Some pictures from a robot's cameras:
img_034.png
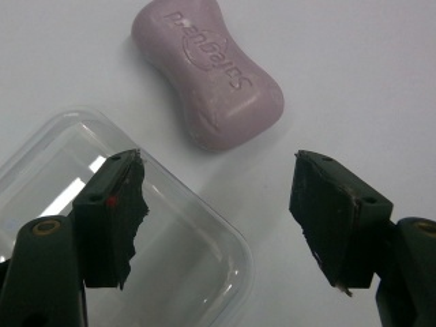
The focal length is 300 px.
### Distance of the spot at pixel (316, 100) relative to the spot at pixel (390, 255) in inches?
The spot at pixel (316, 100) lies at a distance from the spot at pixel (390, 255) of about 4.8 inches.

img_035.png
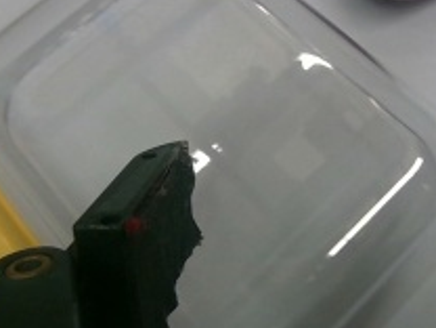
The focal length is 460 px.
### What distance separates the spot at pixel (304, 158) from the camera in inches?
The spot at pixel (304, 158) sits 5.5 inches from the camera.

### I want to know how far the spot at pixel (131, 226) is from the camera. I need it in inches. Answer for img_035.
Relative to the camera, the spot at pixel (131, 226) sits at a depth of 2.9 inches.

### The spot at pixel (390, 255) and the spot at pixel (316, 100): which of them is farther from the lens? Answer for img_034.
Of the two, the spot at pixel (390, 255) and the spot at pixel (316, 100), the farther is the spot at pixel (316, 100).

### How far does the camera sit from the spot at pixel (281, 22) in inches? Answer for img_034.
Looking through the camera, the spot at pixel (281, 22) is about 7.4 inches away.

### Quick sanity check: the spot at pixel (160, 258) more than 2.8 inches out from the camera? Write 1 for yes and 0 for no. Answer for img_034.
1

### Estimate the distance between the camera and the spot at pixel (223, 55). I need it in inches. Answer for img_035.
In camera coordinates, the spot at pixel (223, 55) has a depth of 6.1 inches.

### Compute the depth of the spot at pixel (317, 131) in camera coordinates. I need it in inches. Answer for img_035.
The picture puts the spot at pixel (317, 131) at a depth of 5.6 inches.

